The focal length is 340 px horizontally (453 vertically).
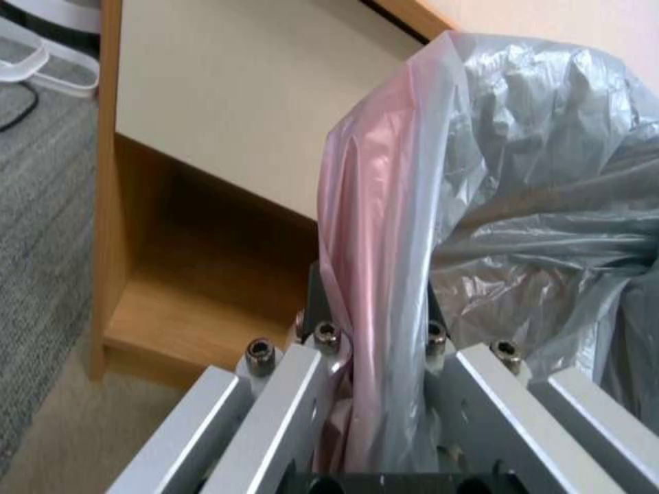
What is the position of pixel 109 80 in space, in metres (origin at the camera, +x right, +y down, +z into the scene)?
(-0.166, -0.094, 0.250)

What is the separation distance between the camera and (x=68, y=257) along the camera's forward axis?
0.507m

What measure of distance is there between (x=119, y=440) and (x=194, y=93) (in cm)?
33.3

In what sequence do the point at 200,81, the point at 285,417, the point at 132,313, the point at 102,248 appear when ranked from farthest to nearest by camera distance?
the point at 132,313
the point at 102,248
the point at 200,81
the point at 285,417

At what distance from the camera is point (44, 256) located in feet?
1.610

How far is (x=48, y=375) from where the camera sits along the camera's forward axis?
0.406 metres

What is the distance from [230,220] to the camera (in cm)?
60.6

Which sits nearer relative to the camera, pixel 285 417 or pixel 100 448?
pixel 285 417

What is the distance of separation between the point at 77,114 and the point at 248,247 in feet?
1.502

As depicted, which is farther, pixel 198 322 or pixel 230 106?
pixel 198 322

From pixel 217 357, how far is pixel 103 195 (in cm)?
20.6

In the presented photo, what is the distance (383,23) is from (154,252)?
15.86 inches

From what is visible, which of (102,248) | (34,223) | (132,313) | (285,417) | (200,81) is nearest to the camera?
(285,417)

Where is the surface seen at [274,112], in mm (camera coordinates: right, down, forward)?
(-44, -81, 270)

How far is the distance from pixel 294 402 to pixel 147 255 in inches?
18.69

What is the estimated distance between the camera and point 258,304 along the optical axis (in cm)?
52.0

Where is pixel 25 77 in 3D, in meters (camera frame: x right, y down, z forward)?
(-0.626, -0.262, 0.684)

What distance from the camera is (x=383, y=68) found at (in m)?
0.256

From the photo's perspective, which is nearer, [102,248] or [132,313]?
[102,248]

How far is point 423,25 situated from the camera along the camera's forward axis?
235 mm

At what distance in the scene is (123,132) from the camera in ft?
0.890

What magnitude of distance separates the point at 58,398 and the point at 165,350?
0.129 meters

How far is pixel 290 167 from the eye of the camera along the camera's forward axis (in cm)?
29.5
